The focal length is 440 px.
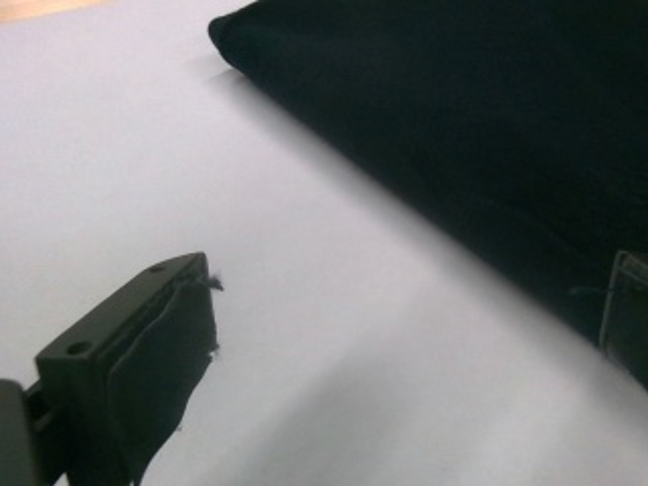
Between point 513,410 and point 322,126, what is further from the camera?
point 322,126

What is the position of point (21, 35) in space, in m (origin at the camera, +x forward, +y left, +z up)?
(0.286, 0.184, 0.127)

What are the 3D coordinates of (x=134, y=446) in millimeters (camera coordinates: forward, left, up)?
(71, 29, -32)

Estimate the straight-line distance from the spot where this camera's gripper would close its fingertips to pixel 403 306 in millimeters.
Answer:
54

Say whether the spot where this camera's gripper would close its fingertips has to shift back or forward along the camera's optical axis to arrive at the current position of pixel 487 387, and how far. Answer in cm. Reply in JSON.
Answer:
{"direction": "forward", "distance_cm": 3.0}

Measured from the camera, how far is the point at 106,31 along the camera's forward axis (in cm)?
29.2

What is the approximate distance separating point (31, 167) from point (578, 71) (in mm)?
289

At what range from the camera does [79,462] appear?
6.7cm

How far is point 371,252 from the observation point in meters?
0.179

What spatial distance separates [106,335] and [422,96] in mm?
193

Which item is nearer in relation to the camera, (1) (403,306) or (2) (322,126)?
(1) (403,306)

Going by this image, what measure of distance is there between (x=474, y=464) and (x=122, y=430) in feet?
0.338

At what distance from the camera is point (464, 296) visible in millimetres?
165

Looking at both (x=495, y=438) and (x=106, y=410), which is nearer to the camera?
(x=106, y=410)

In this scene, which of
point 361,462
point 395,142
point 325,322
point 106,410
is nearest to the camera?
point 106,410

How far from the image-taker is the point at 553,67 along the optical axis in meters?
0.243

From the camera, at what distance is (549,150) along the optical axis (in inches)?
7.74

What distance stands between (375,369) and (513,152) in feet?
0.388

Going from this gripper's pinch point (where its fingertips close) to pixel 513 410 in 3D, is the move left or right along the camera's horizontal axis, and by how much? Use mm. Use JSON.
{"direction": "right", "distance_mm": 41}

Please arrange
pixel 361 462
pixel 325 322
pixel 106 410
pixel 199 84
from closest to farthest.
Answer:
pixel 106 410
pixel 361 462
pixel 325 322
pixel 199 84

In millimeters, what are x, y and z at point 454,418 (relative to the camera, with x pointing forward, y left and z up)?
(136, -42, -56)

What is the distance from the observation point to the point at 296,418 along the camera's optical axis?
5.43 inches

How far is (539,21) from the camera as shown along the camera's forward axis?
0.880ft

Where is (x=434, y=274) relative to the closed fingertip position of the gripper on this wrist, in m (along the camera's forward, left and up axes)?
(0.059, -0.024, -0.005)

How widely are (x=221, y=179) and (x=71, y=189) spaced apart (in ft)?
0.210

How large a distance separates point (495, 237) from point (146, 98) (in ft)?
0.644

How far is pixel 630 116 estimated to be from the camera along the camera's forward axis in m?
0.218
